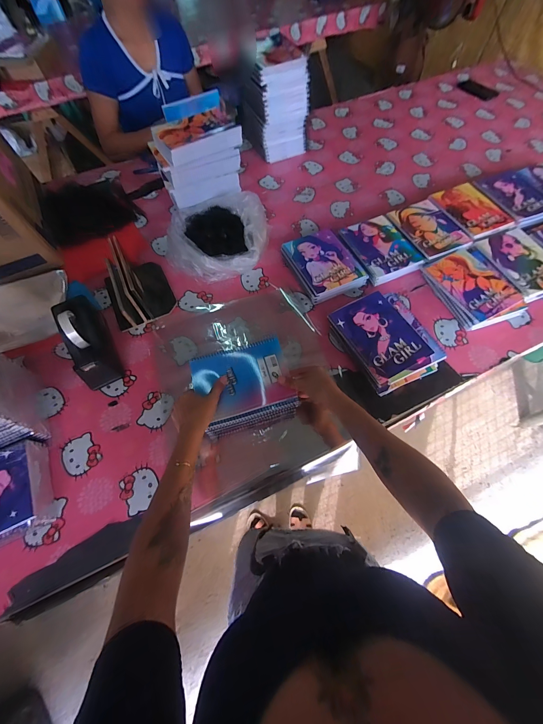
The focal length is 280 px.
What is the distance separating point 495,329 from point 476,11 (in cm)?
197.4

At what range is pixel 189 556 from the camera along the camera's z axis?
4.082 feet

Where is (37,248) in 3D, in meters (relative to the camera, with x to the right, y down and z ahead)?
(-0.631, -0.307, 0.762)

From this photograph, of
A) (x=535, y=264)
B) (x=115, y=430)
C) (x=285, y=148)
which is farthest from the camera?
(x=285, y=148)

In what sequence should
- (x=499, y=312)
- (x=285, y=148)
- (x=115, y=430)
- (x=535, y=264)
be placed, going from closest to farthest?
(x=115, y=430)
(x=499, y=312)
(x=535, y=264)
(x=285, y=148)

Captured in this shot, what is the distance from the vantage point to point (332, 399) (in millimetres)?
506

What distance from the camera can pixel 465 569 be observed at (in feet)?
0.98

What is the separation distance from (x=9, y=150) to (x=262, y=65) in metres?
0.80

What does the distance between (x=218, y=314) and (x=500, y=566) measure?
682mm

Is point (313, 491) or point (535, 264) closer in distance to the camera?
point (535, 264)

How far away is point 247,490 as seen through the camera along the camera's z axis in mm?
595

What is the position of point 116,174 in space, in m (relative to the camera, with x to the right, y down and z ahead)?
(-0.568, -0.687, 1.038)

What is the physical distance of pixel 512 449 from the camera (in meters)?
1.49

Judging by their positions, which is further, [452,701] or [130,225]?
[130,225]

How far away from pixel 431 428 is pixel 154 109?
1.88m

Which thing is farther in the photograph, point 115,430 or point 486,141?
point 486,141

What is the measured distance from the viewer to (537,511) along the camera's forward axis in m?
1.33

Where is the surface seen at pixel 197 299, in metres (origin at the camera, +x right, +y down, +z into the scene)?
(-0.200, -0.168, 0.767)

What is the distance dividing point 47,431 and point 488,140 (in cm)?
171.6

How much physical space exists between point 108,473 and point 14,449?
17.8 centimetres

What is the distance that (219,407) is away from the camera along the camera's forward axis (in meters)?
0.56

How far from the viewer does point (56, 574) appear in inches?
20.60

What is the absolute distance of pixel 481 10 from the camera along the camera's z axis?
146.1cm
